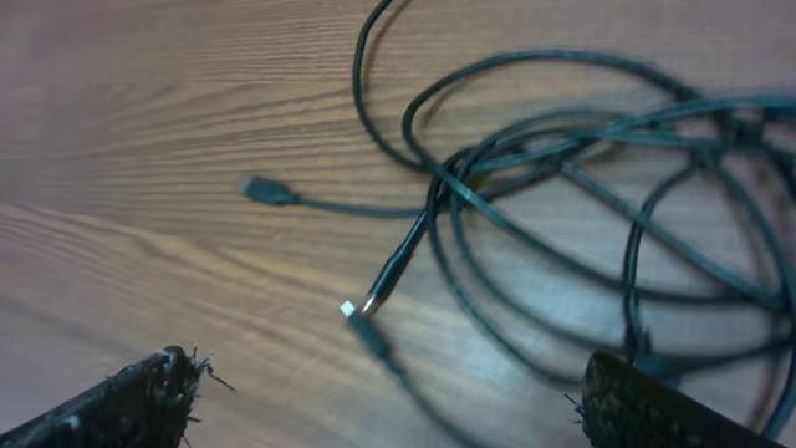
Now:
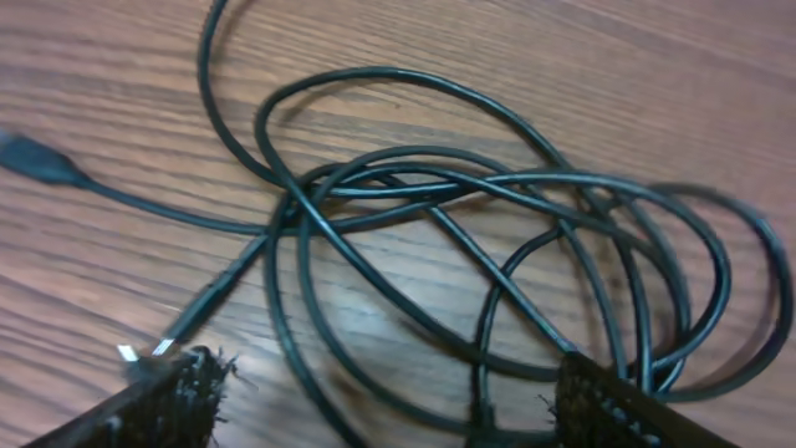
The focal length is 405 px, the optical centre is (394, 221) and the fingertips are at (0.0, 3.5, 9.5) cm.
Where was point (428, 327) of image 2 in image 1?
[573, 268]
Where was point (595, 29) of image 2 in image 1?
out of view
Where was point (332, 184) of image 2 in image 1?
[469, 165]
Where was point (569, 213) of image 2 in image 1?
[706, 144]
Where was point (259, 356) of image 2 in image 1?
[438, 308]
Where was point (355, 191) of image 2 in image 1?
[489, 166]
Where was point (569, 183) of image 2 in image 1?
[704, 114]
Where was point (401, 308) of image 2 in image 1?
[545, 254]
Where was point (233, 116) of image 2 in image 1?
[385, 129]
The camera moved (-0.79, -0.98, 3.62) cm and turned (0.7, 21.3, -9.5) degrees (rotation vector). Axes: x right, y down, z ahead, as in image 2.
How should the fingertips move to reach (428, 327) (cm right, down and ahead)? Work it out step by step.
Match in image 1: (573, 268)
Lens distortion: small
Corrected for the turn = (573, 268) rotated by (-0.7, -21.3, 9.5) degrees = (403, 284)
Shift in y = 284 - 327 = -43 px
Pixels from centre = 284 - 221 = 63 px
Depth = (focal length × move down - pixels from centre × move ahead) / shift = (405 × (-0.98) - 63 × 3.62) / (-43) = (-396.9 - 228.06) / (-43) = -624.96 / (-43) = 14.5 cm
Right of the camera = (x - centre x) × depth / focal length = (428 - 394) × 14.5 / 405 = 1.2 cm
Down from the camera = (y - centre y) × depth / focal length = (327 - 221) × 14.5 / 405 = 3.8 cm
From the fingertips = (right, down, depth) - fingertips = (1.2, 3.8, 14.5) - (0.0, 3.5, 9.5) = (1.2, 0.3, 5.0) cm
If I closed now, would that point be between the fingertips? no
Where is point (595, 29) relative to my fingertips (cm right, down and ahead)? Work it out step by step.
Match in image 1: out of view, so can't triangulate
Estimated depth ≈ 21.6 cm
Right of the camera ≈ 10.8 cm
Down from the camera ≈ -10.4 cm
From the fingertips = (right, down, depth) - fingertips = (10.8, -10.4, 21.6) - (0.0, 3.5, 9.5) = (10.8, -13.9, 12.1) cm
If I closed now, would that point be between the fingertips? no
